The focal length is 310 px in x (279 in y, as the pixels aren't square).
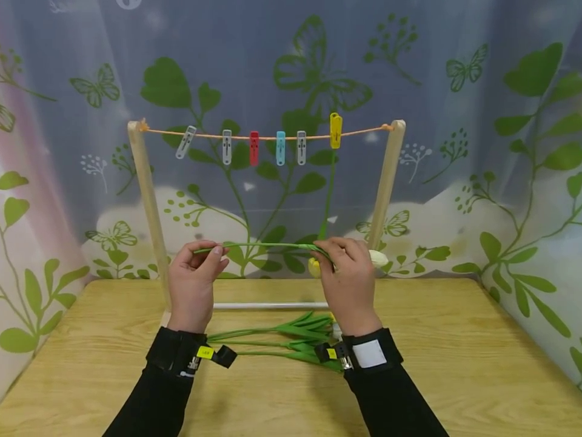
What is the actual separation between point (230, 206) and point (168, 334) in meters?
0.307

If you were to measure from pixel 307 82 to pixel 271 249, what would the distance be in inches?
15.65

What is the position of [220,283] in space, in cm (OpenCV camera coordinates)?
(-18.1, 18.4, 76.5)

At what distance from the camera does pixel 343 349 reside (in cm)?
43.9

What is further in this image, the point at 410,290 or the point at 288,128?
the point at 410,290

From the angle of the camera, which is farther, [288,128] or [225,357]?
[288,128]

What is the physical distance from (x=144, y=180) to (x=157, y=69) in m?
0.197

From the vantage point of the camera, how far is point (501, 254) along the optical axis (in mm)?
723

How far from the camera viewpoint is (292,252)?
72.9cm

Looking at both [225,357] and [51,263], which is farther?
[51,263]

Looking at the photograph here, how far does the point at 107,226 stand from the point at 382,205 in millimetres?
575

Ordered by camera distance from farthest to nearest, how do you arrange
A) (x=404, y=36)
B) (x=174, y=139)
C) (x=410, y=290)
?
(x=410, y=290) → (x=174, y=139) → (x=404, y=36)

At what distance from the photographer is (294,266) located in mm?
768

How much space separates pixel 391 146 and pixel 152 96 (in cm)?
39.8

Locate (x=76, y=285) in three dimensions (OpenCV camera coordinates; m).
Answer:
(-0.511, 0.178, 0.688)

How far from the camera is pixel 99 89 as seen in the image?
491mm

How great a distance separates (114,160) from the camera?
561 mm

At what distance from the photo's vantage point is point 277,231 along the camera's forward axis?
2.278 ft

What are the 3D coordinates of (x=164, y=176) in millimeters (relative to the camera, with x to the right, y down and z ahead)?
(-251, -93, 586)

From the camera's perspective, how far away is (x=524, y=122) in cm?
56.6

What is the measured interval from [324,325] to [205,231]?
1.112ft

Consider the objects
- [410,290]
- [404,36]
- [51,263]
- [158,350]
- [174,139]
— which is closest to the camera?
[158,350]

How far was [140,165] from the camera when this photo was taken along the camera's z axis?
0.449m
